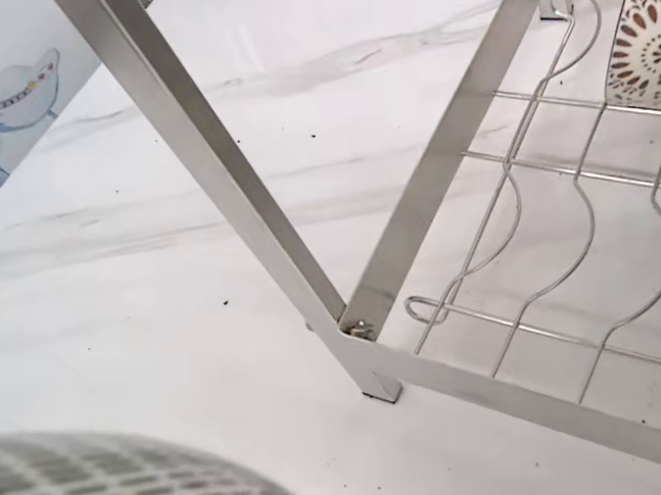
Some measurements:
Could you estimate how far the surface at (169,346) is from the camera?
1. 430 millimeters
2. 725 millimeters
Answer: 1.
How far away does the surface at (459,243) sit from the point where this was shot?
1. 378 millimeters
2. 740 millimeters
3. 99 millimeters
4. 193 millimeters
Answer: 1.
Is it the case that the surface at (396,152) is closer to the camera than the surface at (484,436)?
1. No
2. Yes
Answer: 1.
Distance from camera: which is greater, the surface at (197,421) or the surface at (218,52)?
1. the surface at (218,52)
2. the surface at (197,421)
Answer: 1.
From the surface at (197,421), how far is the surface at (484,436)?
1. 71 millimeters
2. 166 millimeters
3. 109 millimeters
4. 47 millimeters
Answer: 2.
For this image, is the surface at (279,338) less than 1000 millimeters away from the camera?
1. No
2. Yes
Answer: 2.
Distance from the surface at (169,346) to the surface at (218,52)?
1. 260 millimeters
2. 548 millimeters
3. 1157 millimeters
4. 123 millimeters
Answer: 1.
